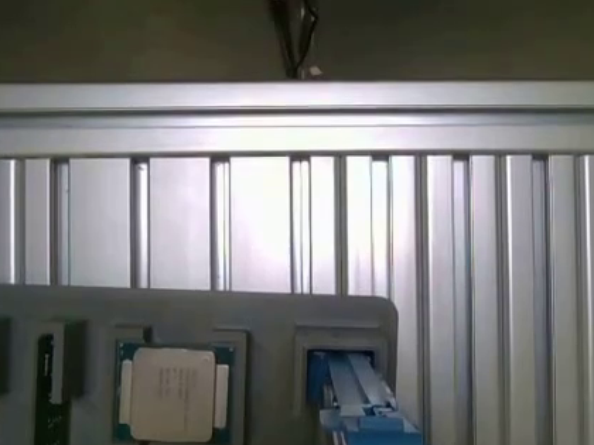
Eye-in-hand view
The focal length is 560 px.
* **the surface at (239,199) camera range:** 0.276 metres
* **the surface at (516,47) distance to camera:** 1.097 metres
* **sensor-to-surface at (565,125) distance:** 0.273 metres
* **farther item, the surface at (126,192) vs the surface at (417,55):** the surface at (417,55)
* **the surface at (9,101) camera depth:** 0.280 metres
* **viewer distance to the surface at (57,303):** 0.268 metres
